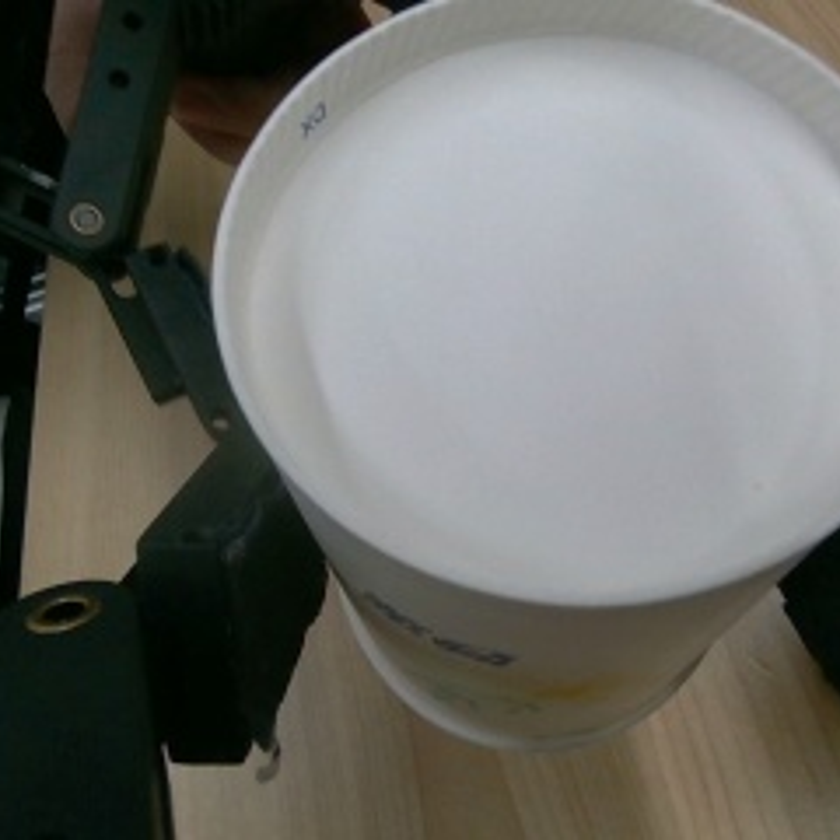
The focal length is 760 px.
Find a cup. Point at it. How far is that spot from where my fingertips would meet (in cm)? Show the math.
Where the fingertips would meet: at (541, 463), depth ~ 11.2 cm
Cup: at (565, 334), depth ~ 6.9 cm
Forward = object depth - fingertip depth = 6.9 - 11.2 = -4.3 cm
Right of the fingertips ~ -0.1 cm
Down from the fingertips ~ -1.4 cm
Straight-line distance = sqrt(forward**2 + right**2 + down**2) = sqrt((-4.3)**2 + (-0.1)**2 + (-1.4)**2) = 4.5 cm
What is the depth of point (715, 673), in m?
0.189
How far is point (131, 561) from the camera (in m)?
0.238
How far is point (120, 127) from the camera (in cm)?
12.2
